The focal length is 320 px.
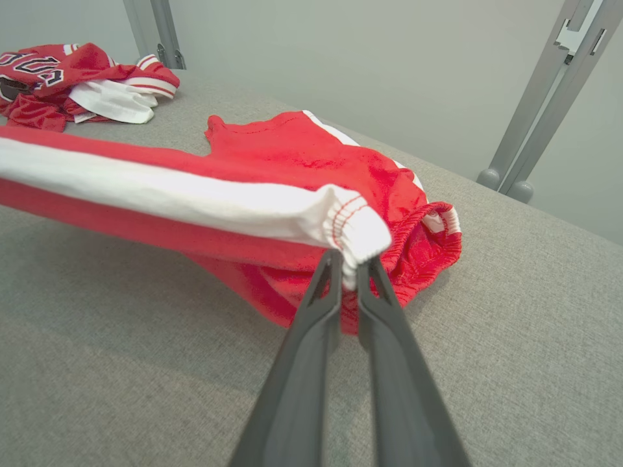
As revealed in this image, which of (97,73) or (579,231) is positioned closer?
(579,231)

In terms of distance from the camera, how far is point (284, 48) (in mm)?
765

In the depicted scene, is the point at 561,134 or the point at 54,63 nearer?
the point at 54,63

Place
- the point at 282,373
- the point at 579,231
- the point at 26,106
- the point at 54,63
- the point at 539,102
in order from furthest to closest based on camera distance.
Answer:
the point at 539,102, the point at 54,63, the point at 26,106, the point at 579,231, the point at 282,373

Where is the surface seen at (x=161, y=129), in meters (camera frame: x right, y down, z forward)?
(-0.180, -0.126, 0.397)

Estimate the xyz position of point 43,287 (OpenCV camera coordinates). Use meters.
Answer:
(-0.201, 0.041, 0.248)

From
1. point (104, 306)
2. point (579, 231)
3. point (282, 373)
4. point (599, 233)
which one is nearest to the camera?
point (282, 373)

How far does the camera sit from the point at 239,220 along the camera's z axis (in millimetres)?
121

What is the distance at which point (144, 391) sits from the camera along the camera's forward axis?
0.644 feet

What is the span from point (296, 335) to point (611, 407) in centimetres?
24.5

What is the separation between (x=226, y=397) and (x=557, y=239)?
0.330 metres

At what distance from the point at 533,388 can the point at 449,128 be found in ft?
1.787

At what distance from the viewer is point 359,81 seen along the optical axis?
0.687 metres

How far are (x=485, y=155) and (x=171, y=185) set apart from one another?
0.634 m

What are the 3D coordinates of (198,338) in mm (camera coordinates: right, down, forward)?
(-74, 70, 216)

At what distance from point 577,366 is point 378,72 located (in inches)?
24.39

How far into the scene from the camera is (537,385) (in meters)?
0.193

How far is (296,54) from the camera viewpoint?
29.58 inches

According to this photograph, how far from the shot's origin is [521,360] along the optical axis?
0.672 feet

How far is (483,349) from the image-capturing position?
210mm

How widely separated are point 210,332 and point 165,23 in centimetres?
105.2

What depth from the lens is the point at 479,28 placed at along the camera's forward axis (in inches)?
19.47

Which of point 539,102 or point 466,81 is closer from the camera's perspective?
point 539,102
